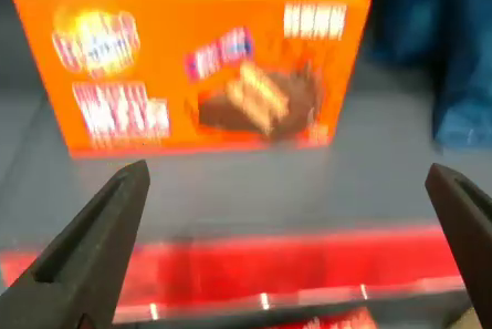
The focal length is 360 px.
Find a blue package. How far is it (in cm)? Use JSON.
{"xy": [407, 6], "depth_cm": 32.2}
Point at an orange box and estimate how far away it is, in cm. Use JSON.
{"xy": [186, 68], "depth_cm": 20.3}
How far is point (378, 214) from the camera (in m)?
0.22
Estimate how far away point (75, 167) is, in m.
0.22
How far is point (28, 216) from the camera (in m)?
0.20
